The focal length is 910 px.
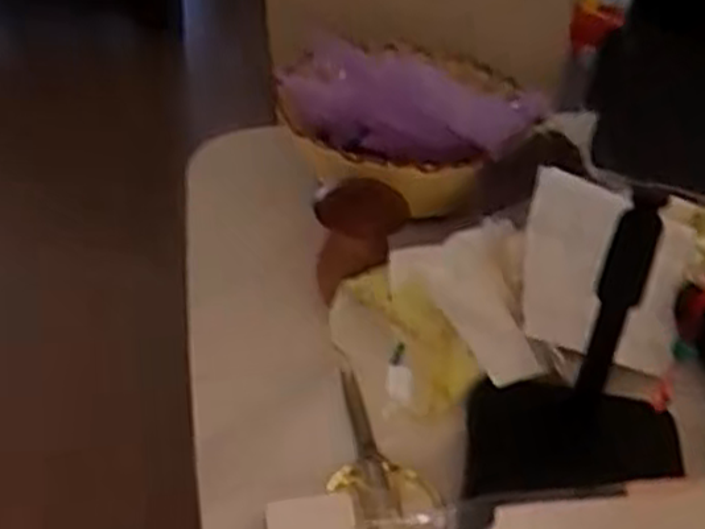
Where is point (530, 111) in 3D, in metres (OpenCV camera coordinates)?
(0.137, -0.119, 0.695)

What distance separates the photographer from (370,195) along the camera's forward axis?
1.898 feet

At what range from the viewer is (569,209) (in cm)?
56.7

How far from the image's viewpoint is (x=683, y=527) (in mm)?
438

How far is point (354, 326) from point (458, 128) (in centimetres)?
20.9

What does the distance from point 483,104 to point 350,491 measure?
0.332 metres

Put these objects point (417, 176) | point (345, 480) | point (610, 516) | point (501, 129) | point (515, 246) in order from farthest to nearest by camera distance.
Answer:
point (501, 129), point (417, 176), point (515, 246), point (345, 480), point (610, 516)

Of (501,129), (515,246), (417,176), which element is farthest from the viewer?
(501,129)

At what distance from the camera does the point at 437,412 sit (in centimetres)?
51.6

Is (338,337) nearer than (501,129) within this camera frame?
Yes

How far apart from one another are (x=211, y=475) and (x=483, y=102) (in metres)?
0.352

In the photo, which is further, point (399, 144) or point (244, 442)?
point (399, 144)

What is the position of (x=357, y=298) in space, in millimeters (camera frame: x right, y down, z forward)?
(3, 21, 556)

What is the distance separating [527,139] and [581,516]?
0.296 m

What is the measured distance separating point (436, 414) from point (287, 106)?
1.003 ft

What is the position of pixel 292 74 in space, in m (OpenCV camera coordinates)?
(-0.047, -0.150, 0.715)

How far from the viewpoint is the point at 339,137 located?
2.152 ft

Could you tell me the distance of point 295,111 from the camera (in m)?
0.710

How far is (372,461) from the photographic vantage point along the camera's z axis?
0.499m

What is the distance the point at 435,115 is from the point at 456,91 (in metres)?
0.027

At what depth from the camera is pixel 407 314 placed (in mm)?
535

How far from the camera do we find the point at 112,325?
1.056m
